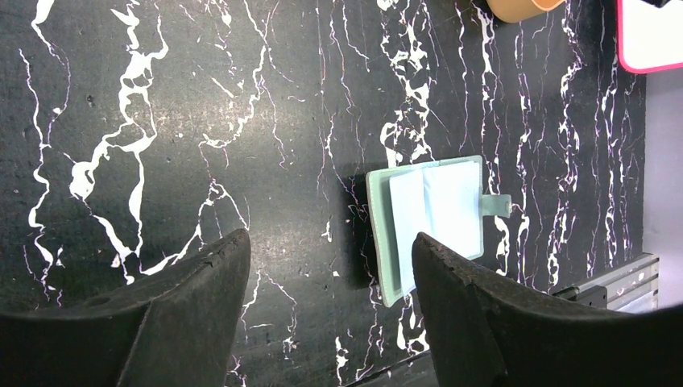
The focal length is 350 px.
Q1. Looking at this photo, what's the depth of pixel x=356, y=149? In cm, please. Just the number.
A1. 28.0

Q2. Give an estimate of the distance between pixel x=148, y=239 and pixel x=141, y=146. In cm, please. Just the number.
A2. 5.6

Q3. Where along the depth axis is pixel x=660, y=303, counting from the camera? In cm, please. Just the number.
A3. 60.7

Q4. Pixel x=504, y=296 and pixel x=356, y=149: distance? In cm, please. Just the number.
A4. 21.1

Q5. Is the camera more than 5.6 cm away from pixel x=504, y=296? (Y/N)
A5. Y

